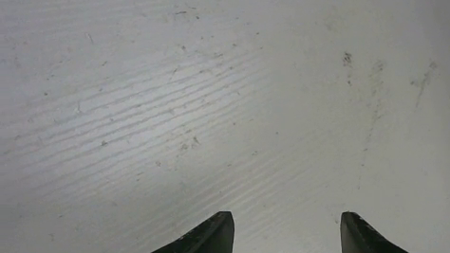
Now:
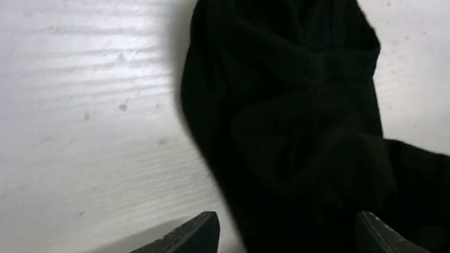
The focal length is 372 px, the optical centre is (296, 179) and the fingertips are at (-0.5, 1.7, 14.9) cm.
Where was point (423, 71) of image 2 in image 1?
[269, 73]
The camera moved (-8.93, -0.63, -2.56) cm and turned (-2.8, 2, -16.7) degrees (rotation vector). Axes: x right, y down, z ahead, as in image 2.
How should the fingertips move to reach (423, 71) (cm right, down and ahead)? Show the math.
Same point in image 1: (269, 73)
Lens distortion: small
With the camera's turn undone = (269, 73) rotated by (2.8, -2, 16.7) degrees = (290, 48)
Parallax in x = 290 − 423 = -133 px
Pixels from centre = 290 − 296 = -6 px
Depth = (focal length × move right − pixels from centre × move ahead) / parallax = (372 × (-8.93) − (-6) × (-2.56)) / (-133) = (-3321.96 − 15.36) / (-133) = -3337.32 / (-133) = 25.1 cm
Right of the camera ≈ 8.7 cm
Down from the camera ≈ -7.4 cm
Offset = (right, down, depth) − fingertips = (8.7, -7.4, 25.1) − (-0.5, 1.7, 14.9) = (9.2, -9.1, 10.2) cm
Between the fingers? no
